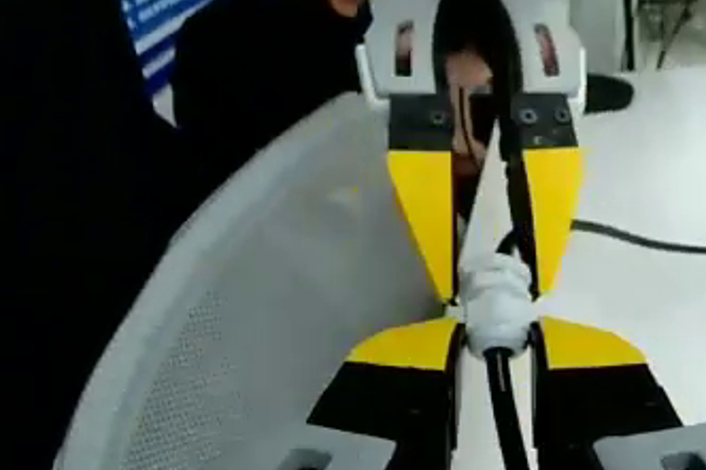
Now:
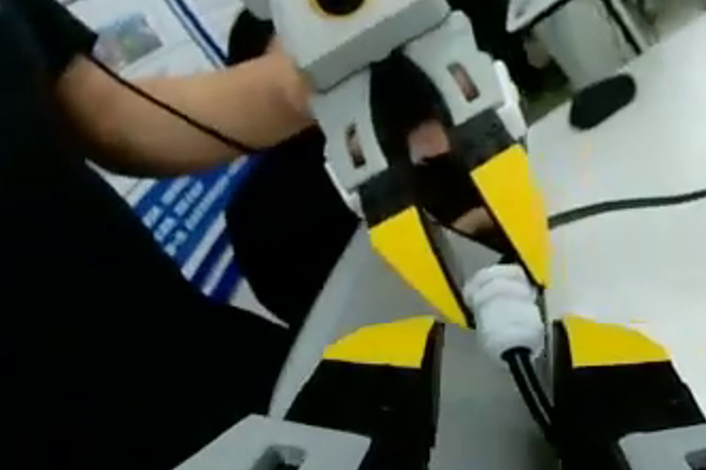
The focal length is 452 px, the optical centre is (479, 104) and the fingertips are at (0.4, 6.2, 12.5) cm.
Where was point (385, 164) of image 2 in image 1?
[433, 89]
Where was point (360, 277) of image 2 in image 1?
[306, 158]
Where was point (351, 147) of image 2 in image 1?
[399, 47]
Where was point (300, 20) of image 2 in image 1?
out of view
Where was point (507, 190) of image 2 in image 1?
[552, 187]
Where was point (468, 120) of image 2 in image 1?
[539, 93]
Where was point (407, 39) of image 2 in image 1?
out of view
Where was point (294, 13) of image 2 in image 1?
out of view
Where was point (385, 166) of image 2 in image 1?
[432, 92]
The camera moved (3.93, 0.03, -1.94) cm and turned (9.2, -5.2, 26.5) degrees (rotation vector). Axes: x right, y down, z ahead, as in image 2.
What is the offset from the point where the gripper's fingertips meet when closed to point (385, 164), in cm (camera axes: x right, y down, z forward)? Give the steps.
In image 1: (433, 89)
Lens distortion: small
With the camera's turn undone = (433, 89) rotated by (-9.2, 5.2, -26.5) degrees = (487, 172)
Parallax in x = 487 - 385 = 102 px
Pixels from centre = 487 - 479 = 8 px
Depth = (focal length * move right - pixels from centre * move ahead) / parallax = (452 * 3.93 - 8 * (-1.94)) / 102 = (1776.36 - (-15.52)) / 102 = 1791.88 / 102 = 17.6 cm
Right of the camera = (x - centre x) * depth / focal length = (385 - 479) * 17.6 / 452 = -3.7 cm
Down from the camera = (y - centre y) * depth / focal length = (164 - 104) * 17.6 / 452 = 2.3 cm
Offset = (right, down, depth) - fingertips = (-3.7, 2.3, 17.6) - (0.4, 6.2, 12.5) = (-4.1, -3.9, 5.1) cm
Between the fingers? no
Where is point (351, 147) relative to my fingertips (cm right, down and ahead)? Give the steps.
In image 1: (399, 47)
Lens distortion: small
With the camera's turn undone = (399, 47) rotated by (-9.2, 5.2, -26.5) degrees = (439, 149)
Parallax in x = 439 - 351 = 88 px
Pixels from centre = 439 - 479 = -40 px
Depth = (focal length * move right - pixels from centre * move ahead) / parallax = (452 * 3.93 - (-40) * (-1.94)) / 88 = (1776.36 - 77.6) / 88 = 1698.76 / 88 = 19.3 cm
Right of the camera = (x - centre x) * depth / focal length = (351 - 479) * 19.3 / 452 = -5.5 cm
Down from the camera = (y - centre y) * depth / focal length = (147 - 104) * 19.3 / 452 = 1.8 cm
Offset = (right, down, depth) - fingertips = (-5.5, 1.8, 19.3) - (0.4, 6.2, 12.5) = (-5.9, -4.4, 6.8) cm
Between the fingers? no
